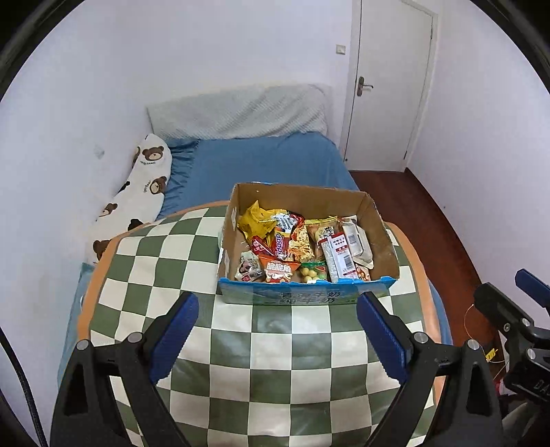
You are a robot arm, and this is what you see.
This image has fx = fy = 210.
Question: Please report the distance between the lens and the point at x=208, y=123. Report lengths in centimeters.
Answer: 149.7 centimeters.

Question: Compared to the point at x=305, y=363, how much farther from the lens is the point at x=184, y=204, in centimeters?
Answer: 78.1 centimeters.

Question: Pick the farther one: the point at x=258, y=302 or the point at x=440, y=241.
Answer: The point at x=440, y=241.

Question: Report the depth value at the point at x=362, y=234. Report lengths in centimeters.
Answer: 46.7 centimeters.

